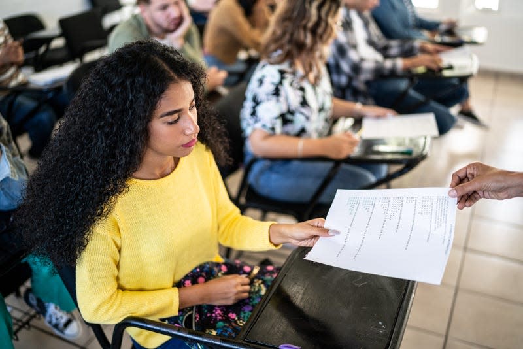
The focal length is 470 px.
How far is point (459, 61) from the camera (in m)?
2.590
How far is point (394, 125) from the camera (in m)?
1.913
